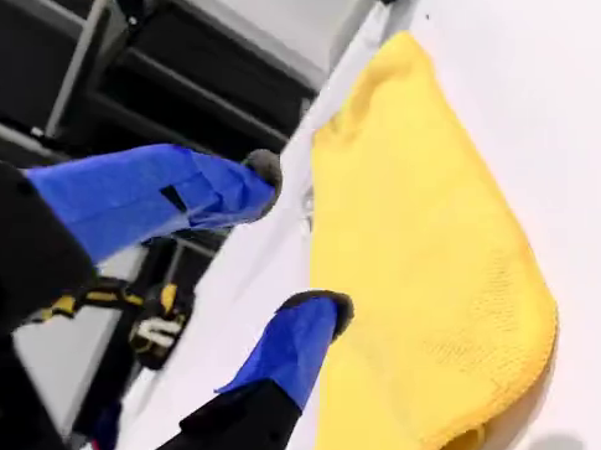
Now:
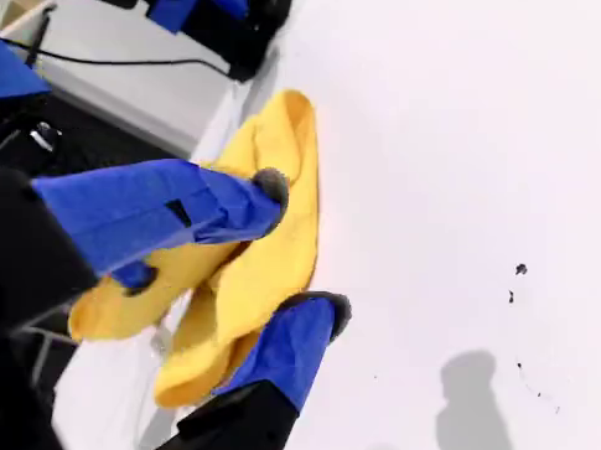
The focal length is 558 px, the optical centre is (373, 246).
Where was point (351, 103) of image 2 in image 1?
[513, 40]
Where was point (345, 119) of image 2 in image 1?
[505, 57]
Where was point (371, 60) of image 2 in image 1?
out of view
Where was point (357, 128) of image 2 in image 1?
[521, 68]
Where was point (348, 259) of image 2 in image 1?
[509, 210]
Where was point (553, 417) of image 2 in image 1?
out of view
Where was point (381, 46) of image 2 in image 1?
out of view
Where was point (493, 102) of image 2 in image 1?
out of view
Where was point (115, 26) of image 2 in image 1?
out of view
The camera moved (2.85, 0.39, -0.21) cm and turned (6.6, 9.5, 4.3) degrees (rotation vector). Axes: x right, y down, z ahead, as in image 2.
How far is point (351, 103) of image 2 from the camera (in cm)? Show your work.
Match in image 1: (513, 40)
Lens distortion: small
Without the rotation = (513, 40) rotated by (-6.6, -9.5, -4.3) degrees = (402, 109)
Parallax in x = 402 − 351 = 51 px
Pixels from centre = 402 − 373 = 29 px
Depth = (focal length × move right − pixels from centre × move ahead) ÷ parallax = (558 × 2.85 − 29 × (-0.21)) ÷ 51 = (1590.3 − (-6.09)) ÷ 51 = 1596.39 ÷ 51 = 31.3 cm
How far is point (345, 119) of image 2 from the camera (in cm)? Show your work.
Match in image 1: (505, 57)
Lens distortion: small
Without the rotation = (505, 57) rotated by (-6.6, -9.5, -4.3) degrees = (396, 124)
Parallax in x = 396 − 345 = 51 px
Pixels from centre = 396 − 373 = 23 px
Depth = (focal length × move right − pixels from centre × move ahead) ÷ parallax = (558 × 2.85 − 23 × (-0.21)) ÷ 51 = (1590.3 − (-4.83)) ÷ 51 = 1595.13 ÷ 51 = 31.3 cm
